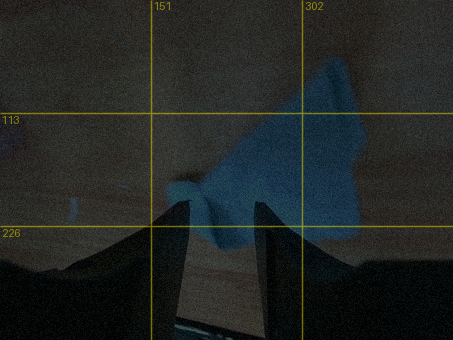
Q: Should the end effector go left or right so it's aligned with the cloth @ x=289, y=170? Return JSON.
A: {"answer": "right"}
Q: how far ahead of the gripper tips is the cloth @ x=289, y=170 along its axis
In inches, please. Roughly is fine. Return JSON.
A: {"answer_in": 1}
